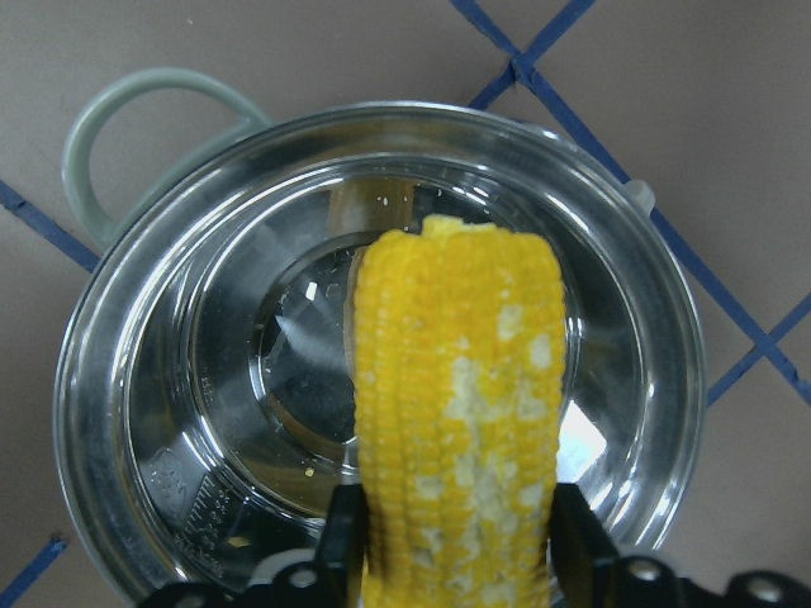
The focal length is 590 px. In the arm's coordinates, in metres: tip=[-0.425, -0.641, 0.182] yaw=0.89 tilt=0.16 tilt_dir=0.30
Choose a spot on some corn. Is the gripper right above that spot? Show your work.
Corn: at (456, 380)
Going straight down, the gripper lands at: (454, 516)
Offset right in the picture: about -0.002 m
Offset up in the picture: about 0.044 m
Picture right, in the arm's axes = (cos(yaw), sin(yaw)) = (cos(0.89), sin(0.89)) = (0.629, 0.777)
Picture up, in the arm's axes = (-sin(yaw), cos(yaw)) = (-0.777, 0.629)
Move = offset right * picture right + offset up * picture up = -0.002 * (0.629, 0.777) + 0.044 * (-0.777, 0.629) = (-0.035, 0.026) m
Goal = tip + move = (-0.425, -0.641) + (-0.035, 0.026) = (-0.460, -0.615) m
Distance to move = sqrt((-0.035)^2 + 0.026^2) = 0.044 m
Lined up (within 0.02 m)? 0.044 >= 0.02, so no
